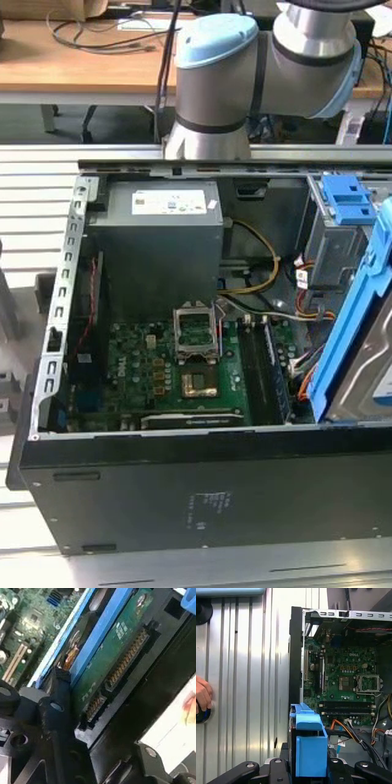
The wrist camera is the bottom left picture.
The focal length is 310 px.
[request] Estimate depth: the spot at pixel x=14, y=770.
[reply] Maybe 101 mm.
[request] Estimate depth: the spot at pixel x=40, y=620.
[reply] Maybe 429 mm.
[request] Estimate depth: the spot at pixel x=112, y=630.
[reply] Maybe 145 mm.
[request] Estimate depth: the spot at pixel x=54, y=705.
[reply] Maybe 122 mm.
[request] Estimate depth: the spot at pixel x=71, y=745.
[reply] Maybe 93 mm.
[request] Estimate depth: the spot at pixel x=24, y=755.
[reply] Maybe 103 mm.
